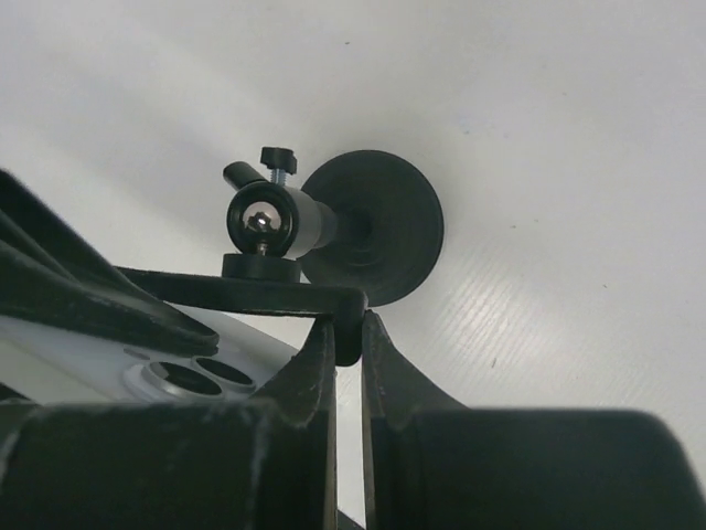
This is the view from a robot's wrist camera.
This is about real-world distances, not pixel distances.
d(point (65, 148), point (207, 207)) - 0.146 meters.
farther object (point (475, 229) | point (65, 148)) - Point (65, 148).
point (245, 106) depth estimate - 0.344 meters.
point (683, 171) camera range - 0.294 meters.
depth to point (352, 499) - 0.340 meters.
